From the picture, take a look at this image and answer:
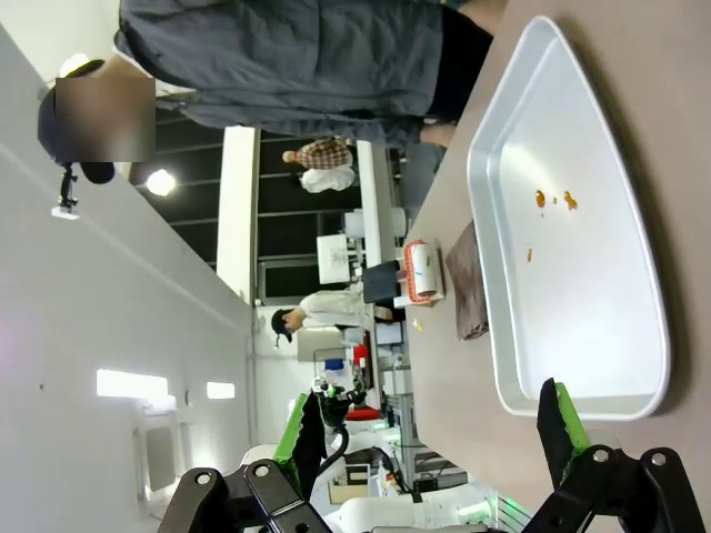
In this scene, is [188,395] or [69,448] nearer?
[69,448]

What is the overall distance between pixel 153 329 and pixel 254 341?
2.78m

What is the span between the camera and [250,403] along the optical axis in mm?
5490

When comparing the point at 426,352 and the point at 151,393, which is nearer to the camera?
the point at 426,352

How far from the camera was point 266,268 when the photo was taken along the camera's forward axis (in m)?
6.07

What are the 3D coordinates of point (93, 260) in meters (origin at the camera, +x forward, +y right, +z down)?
(2.234, -1.629, -0.118)

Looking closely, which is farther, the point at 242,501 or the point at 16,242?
the point at 16,242

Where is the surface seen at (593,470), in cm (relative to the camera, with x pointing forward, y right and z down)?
(7.2, 5.4, 4.3)

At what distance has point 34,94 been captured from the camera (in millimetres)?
1519

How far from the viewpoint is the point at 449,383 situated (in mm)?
794

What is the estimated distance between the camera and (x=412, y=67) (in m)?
0.63

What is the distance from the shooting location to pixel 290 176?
6.60 meters

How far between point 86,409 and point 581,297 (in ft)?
8.34

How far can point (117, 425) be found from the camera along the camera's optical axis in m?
2.28

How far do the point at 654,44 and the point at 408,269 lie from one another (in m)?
0.66

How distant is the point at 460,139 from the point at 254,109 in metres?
0.41

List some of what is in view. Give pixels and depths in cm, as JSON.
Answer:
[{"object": "silver tray", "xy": [479, 222], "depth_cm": 52.2}, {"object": "table", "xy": [666, 88], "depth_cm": 18.0}]

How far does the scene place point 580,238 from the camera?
323mm
